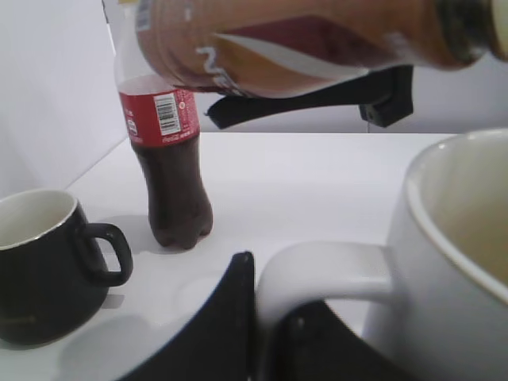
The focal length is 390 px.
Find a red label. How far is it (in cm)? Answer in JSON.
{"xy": [161, 119], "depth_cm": 31.1}
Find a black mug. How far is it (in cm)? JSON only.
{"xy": [55, 277], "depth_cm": 27.8}
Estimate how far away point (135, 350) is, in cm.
28.0
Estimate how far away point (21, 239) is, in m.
0.314
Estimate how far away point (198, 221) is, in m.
0.371
